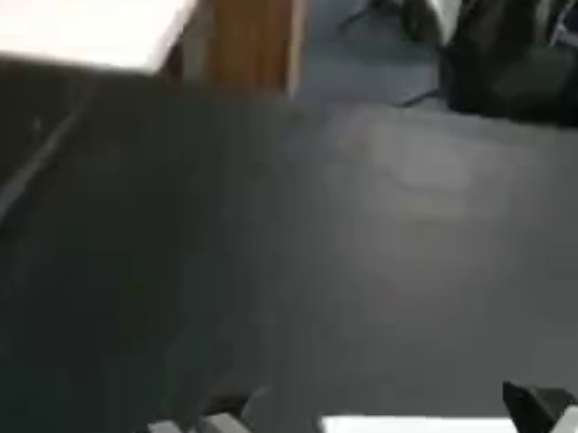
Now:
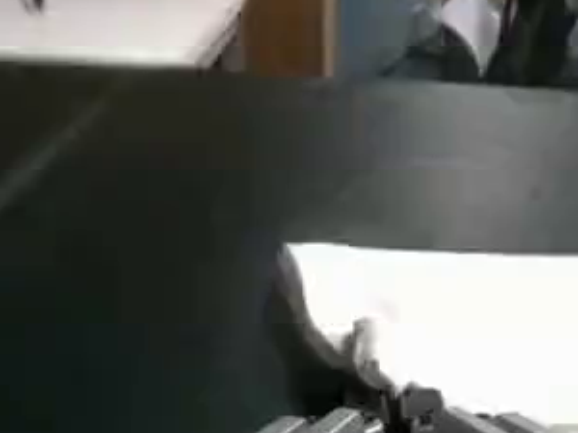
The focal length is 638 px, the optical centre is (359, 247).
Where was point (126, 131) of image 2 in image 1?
[89, 159]
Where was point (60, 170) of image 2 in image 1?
[21, 210]
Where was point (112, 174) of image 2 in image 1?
[77, 218]
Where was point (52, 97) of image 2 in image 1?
[7, 106]
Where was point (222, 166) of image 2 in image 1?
[194, 212]
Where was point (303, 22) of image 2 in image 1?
out of view
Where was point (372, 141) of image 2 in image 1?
[348, 186]
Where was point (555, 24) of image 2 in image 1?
out of view
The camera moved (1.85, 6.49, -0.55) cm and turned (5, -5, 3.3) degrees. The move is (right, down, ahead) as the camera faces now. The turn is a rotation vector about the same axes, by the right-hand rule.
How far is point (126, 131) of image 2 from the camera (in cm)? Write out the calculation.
In image 1: (89, 159)
Lens distortion: small
Without the rotation = (89, 159) rotated by (-5, 5, -3.3) degrees = (151, 231)
Disparity in y = 231 - 131 = 100 px
Pixels from centre = 231 - 247 = -16 px
Depth = (focal length × move down - pixels from centre × move ahead) / disparity = (638 × 6.49 - (-16) × (-0.55)) / 100 = (4140.62 - 8.8) / 100 = 4131.82 / 100 = 41.3 cm
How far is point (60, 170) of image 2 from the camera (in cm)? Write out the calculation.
In image 1: (21, 210)
Lens distortion: small
Without the rotation = (21, 210) rotated by (-5, 5, -3.3) degrees = (89, 283)
Disparity in y = 283 - 170 = 113 px
Pixels from centre = 283 - 247 = 36 px
Depth = (focal length × move down - pixels from centre × move ahead) / disparity = (638 × 6.49 - 36 × (-0.55)) / 113 = (4140.62 - (-19.8)) / 113 = 4160.42 / 113 = 36.8 cm
